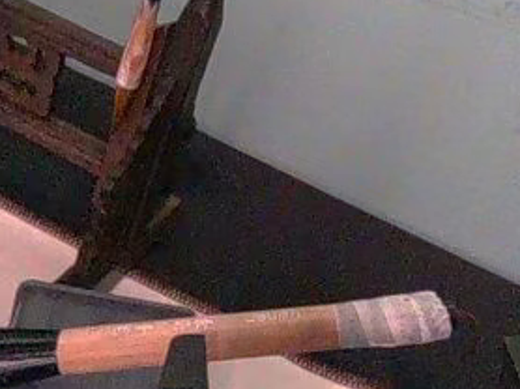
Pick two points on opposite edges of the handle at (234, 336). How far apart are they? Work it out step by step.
Actual span: about 11.3 cm
Edges: (56, 355), (447, 315)
Span in the image = sqrt((447 - 56)^2 + (355 - 315)^2) = 393 px
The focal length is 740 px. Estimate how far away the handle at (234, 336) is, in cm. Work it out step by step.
Distance from the camera = focal length * actual span / span in the image = 740 * 11.3 / 393 = 21.3 cm
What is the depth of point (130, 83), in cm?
29.0
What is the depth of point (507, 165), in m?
0.448
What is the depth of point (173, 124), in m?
0.302
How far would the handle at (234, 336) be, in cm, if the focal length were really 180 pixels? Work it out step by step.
Distance from the camera = focal length * actual span / span in the image = 180 * 11.3 / 393 = 5.2 cm
